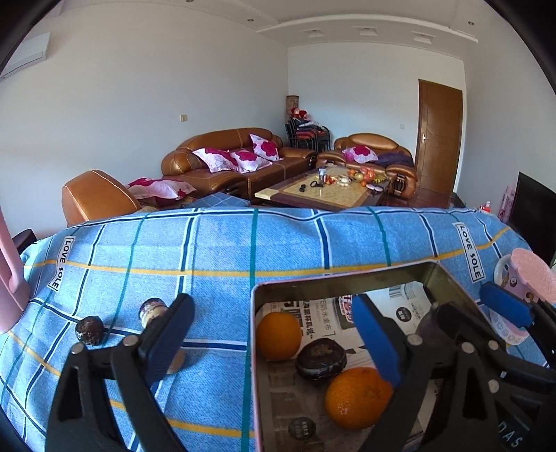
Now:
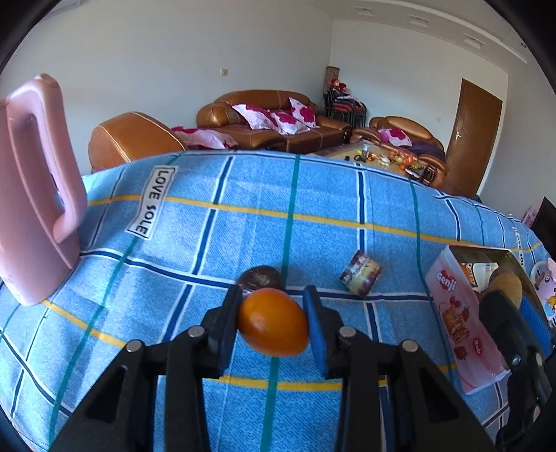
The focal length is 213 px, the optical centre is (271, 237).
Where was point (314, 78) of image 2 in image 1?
[275, 110]
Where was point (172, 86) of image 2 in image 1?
[134, 138]
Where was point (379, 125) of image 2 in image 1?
[343, 146]
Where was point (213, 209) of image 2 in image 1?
[87, 269]
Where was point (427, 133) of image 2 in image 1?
[392, 143]
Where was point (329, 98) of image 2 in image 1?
[291, 128]
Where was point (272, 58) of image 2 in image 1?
[230, 97]
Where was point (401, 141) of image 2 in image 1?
[367, 157]
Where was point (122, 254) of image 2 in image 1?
[43, 301]
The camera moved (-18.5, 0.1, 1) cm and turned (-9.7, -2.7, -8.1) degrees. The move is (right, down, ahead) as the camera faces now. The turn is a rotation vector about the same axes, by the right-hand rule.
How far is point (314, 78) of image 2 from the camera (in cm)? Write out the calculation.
Match in image 1: (275, 110)
Lens distortion: too large to triangulate
Estimated depth ≈ 297.7 cm
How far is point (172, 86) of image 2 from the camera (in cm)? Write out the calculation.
Match in image 1: (134, 138)
Lens distortion: too large to triangulate
Estimated depth ≈ 154.9 cm
